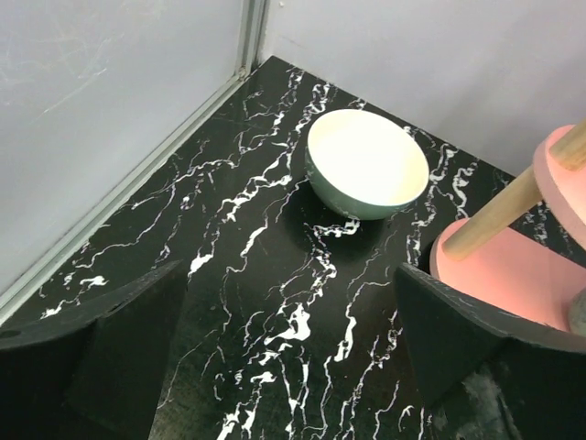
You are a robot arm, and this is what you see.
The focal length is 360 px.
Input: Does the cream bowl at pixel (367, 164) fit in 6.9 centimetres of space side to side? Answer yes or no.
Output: no
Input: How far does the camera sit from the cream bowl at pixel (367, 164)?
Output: It's 19 inches away.
